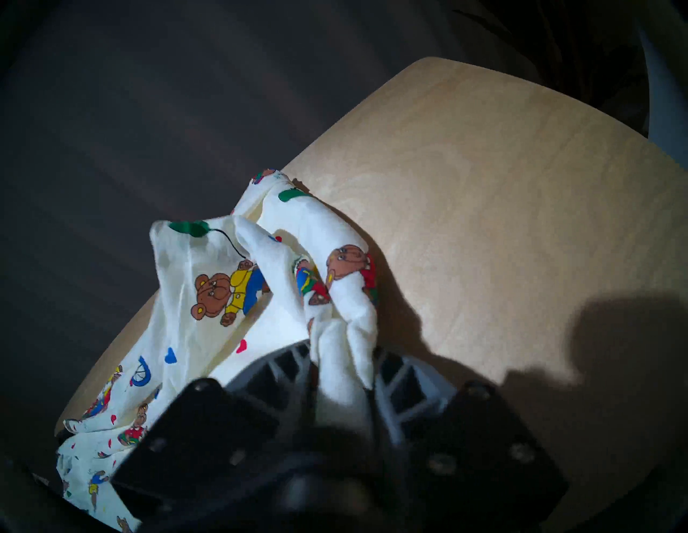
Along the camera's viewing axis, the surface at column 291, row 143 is 73.4 cm out.
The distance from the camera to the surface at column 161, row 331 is 19.6 cm.
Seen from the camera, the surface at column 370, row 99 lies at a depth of 23.8 cm.
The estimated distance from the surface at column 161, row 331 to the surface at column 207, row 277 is 9.1 cm.
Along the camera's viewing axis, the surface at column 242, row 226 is 15.2 cm out.
